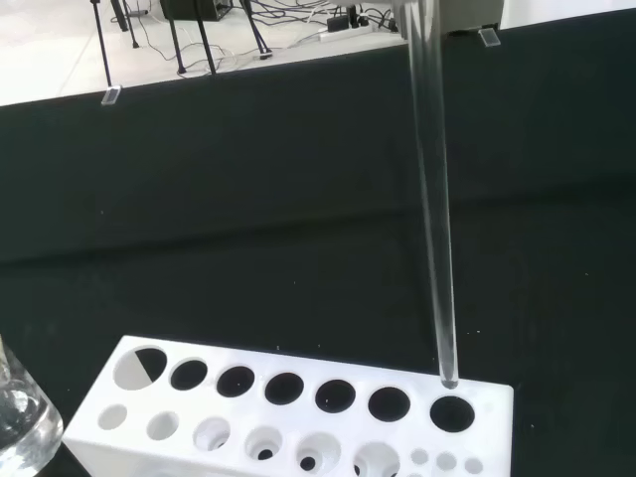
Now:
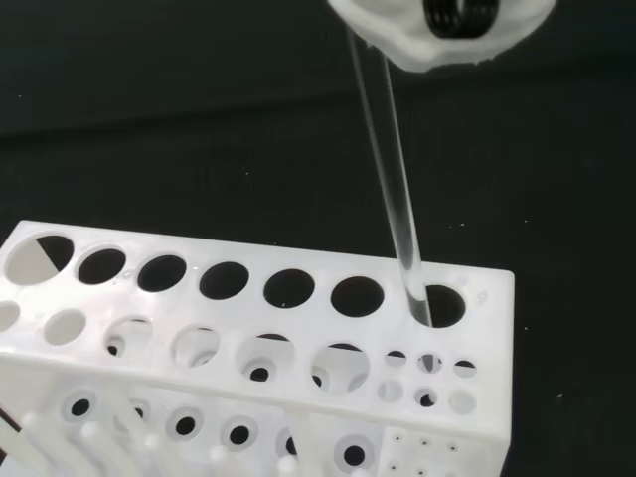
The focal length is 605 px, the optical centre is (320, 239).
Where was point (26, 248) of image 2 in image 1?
[128, 359]
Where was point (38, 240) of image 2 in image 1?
[136, 353]
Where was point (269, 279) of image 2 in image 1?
[319, 388]
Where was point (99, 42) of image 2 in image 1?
[171, 166]
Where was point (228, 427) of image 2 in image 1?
out of view
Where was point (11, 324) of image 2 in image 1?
[120, 423]
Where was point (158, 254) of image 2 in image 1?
[232, 365]
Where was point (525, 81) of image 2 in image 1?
[534, 203]
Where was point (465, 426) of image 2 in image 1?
out of view
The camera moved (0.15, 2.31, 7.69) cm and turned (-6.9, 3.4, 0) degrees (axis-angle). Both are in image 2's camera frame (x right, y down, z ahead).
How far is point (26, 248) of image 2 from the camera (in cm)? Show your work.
In image 1: (128, 359)
Lens distortion: small
With the camera's turn undone = (128, 359) rotated by (6.9, -3.4, 0) degrees = (91, 286)
Shift in x = 91 − 26 = 65 px
Pixels from centre = 91 − 320 = -229 px
Depth = (focal length × move right − pixels from centre × move ahead) / shift = (605 × 0.15 − (-229) × 7.69) / 65 = (90.75 − (-1761.01)) / 65 = 1851.76 / 65 = 28.5 cm
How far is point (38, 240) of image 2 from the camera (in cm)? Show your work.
In image 1: (136, 353)
Lens distortion: small
With the camera's turn undone = (136, 353) rotated by (6.9, -3.4, 0) degrees = (99, 280)
Shift in x = 99 − 38 = 61 px
Pixels from centre = 99 − 320 = -221 px
Depth = (focal length × move right − pixels from centre × move ahead) / shift = (605 × 0.15 − (-221) × 7.69) / 61 = (90.75 − (-1699.49)) / 61 = 1790.24 / 61 = 29.3 cm
